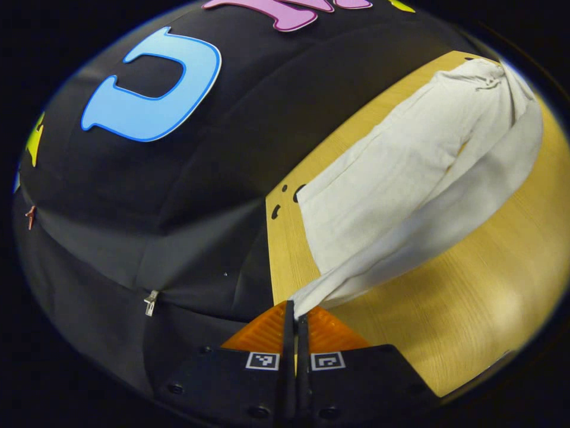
- how much further is pixel <223, 212> than pixel <333, 92> from the cam
- 22.7 cm
- Which has the lower depth value, pixel <293, 275> or pixel <298, 189>?
- pixel <293, 275>
- What is the depth value of pixel <315, 214>?
- 37.4 cm
- I want to know how far pixel <250, 168> is from the camera.
- 50.2 cm
- Report the depth value at pixel <180, 344>.
- 41.2 cm
- Distance of pixel <180, 344> relative to pixel <333, 92>?
- 94.9 cm
- Roughly how far is pixel <293, 275> from pixel <250, 168> in the actual scene?
- 33.4 cm
